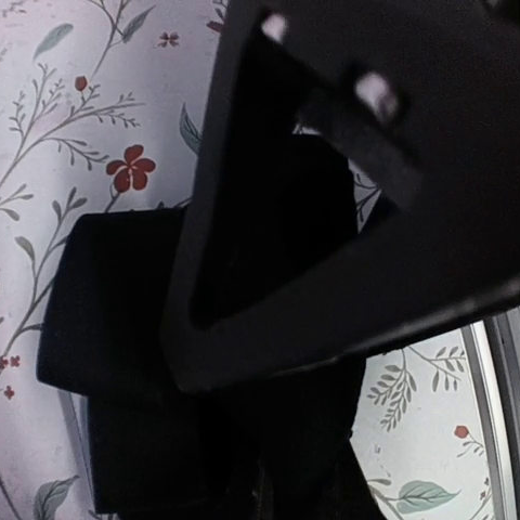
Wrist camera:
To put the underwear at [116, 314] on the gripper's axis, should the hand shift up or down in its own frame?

up

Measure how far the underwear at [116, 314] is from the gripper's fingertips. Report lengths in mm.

~59 millimeters

